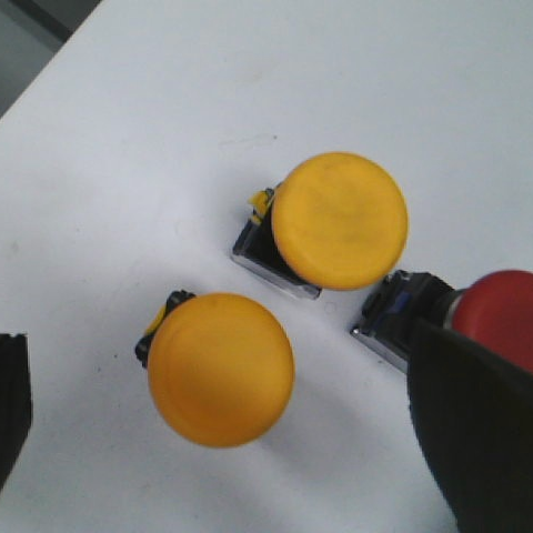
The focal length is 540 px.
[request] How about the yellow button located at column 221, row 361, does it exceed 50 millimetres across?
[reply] no
